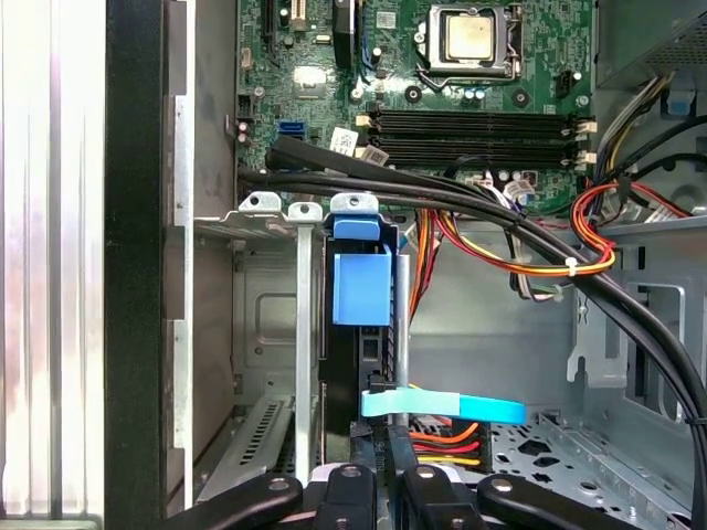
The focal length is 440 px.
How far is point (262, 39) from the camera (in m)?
0.297
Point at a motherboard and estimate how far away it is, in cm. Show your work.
Location: (415, 85)
Edge pixels: (236, 106), (590, 106)
Apparent size = 590 - 236 = 354 px
Real size ≈ 24.5 cm
Depth = focal length * real size / apparent size = 440 * 24.5 / 354 = 30.5 cm
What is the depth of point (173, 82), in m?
0.146
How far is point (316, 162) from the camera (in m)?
0.235
